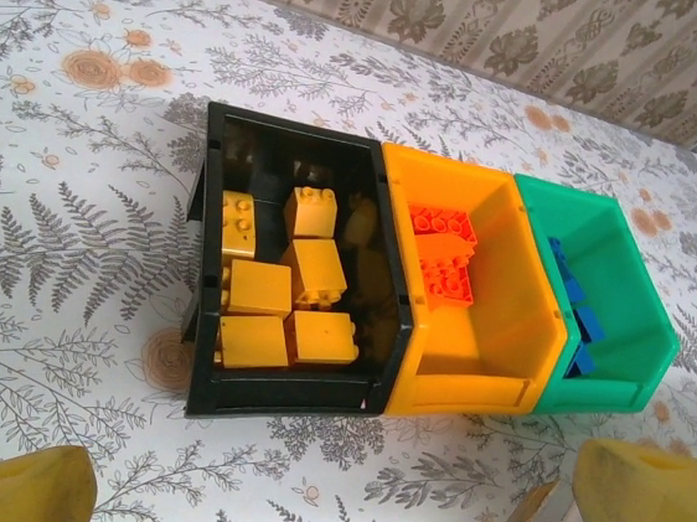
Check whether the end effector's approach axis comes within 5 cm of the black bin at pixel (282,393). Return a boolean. False
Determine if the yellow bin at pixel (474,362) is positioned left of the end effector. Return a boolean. False
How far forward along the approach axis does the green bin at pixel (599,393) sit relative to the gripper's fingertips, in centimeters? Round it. Approximately 23 cm.
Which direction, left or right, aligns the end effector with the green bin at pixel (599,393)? The answer is right.
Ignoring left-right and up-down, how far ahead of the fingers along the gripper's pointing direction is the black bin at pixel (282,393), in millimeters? Around 149 mm to go.
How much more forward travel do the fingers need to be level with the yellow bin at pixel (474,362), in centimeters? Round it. 25 cm ahead.
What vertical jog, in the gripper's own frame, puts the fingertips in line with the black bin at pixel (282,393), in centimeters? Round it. Shift 10 cm down.
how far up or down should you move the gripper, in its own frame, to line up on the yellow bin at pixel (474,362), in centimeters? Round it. Move 15 cm down.
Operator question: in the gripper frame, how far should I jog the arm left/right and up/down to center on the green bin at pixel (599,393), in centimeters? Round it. It's 21 cm right and 16 cm down.
